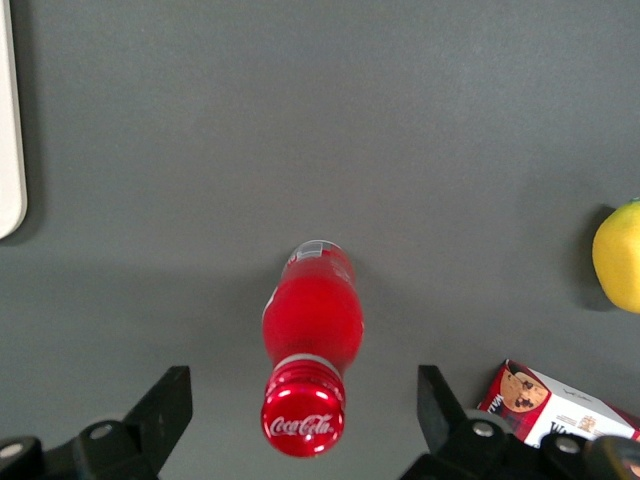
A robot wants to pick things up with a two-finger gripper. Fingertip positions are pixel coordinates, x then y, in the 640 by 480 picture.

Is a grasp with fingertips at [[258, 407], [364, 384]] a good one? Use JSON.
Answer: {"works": true}

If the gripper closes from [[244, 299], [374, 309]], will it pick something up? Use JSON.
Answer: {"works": false, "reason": "misses"}

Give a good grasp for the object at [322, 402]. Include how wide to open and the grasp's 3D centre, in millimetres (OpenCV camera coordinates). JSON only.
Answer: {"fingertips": [[242, 373], [368, 378]], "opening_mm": 52, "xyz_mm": [-8, 56, 160]}

